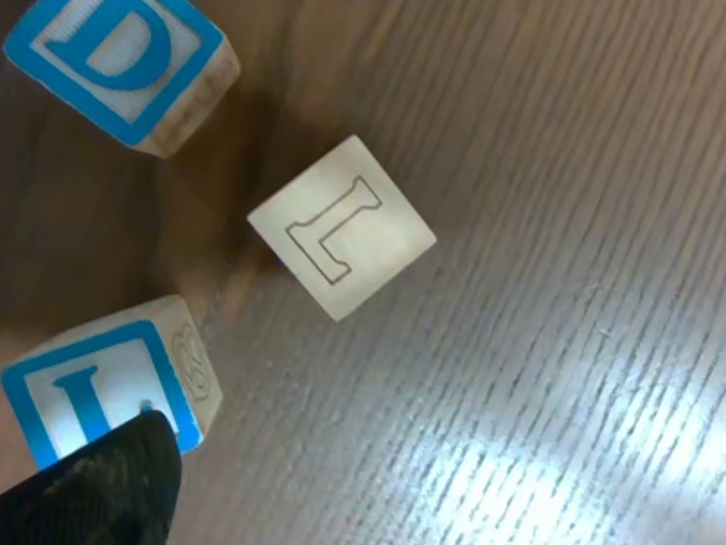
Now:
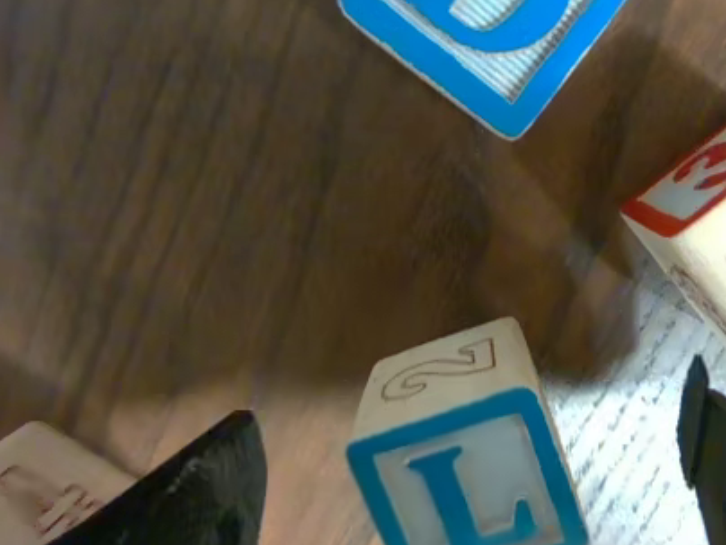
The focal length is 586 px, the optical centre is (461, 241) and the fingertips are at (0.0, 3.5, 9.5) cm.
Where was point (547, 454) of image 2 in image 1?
[163, 366]
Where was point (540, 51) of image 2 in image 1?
[150, 91]
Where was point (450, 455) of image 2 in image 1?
[88, 373]
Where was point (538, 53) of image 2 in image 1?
[149, 92]
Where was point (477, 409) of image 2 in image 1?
[108, 336]
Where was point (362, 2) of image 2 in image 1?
[21, 52]
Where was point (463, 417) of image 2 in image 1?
[96, 343]
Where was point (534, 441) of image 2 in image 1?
[153, 358]
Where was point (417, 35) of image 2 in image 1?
[64, 76]
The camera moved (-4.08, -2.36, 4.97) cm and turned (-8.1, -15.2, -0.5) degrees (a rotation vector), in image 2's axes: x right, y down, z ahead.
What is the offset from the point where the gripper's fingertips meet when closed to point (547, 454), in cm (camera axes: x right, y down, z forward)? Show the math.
In image 1: (163, 366)
Lens distortion: small
Without the rotation = (163, 366) rotated by (8.1, 15.2, 0.5) degrees = (342, 272)
Parallax in x = 342 - 547 = -205 px
Pixels from centre = 342 - 461 = -119 px
Depth = (focal length × move right - pixels from centre × move ahead) / parallax = (586 × (-4.08) - (-119) × 4.97) / (-205) = (-2390.88 - (-591.43)) / (-205) = -1799.45 / (-205) = 8.8 cm
Right of the camera = (x - centre x) × depth / focal length = (547 - 461) × 8.8 / 586 = 1.3 cm
Down from the camera = (y - centre y) × depth / focal length = (454 - 241) × 8.8 / 586 = 3.2 cm
From the fingertips = (right, down, depth) - fingertips = (1.3, 3.2, 8.8) - (0.0, 3.5, 9.5) = (1.3, -0.3, -0.7) cm
Between the fingers? yes
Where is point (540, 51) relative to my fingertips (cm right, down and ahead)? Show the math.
In image 1: (150, 91)
Lens distortion: small
Without the rotation = (150, 91) rotated by (8.1, 15.2, 0.5) degrees = (321, 16)
Parallax in x = 321 - 540 = -219 px
Pixels from centre = 321 - 461 = -140 px
Depth = (focal length × move right - pixels from centre × move ahead) / parallax = (586 × (-4.08) - (-140) × 4.97) / (-219) = (-2390.88 - (-695.8)) / (-219) = -1695.08 / (-219) = 7.7 cm
Right of the camera = (x - centre x) × depth / focal length = (540 - 461) × 7.7 / 586 = 1.0 cm
Down from the camera = (y - centre y) × depth / focal length = (51 - 241) × 7.7 / 586 = -2.5 cm
From the fingertips = (right, down, depth) - fingertips = (1.0, -2.5, 7.7) - (0.0, 3.5, 9.5) = (1.0, -6.0, -1.8) cm
Between the fingers? no
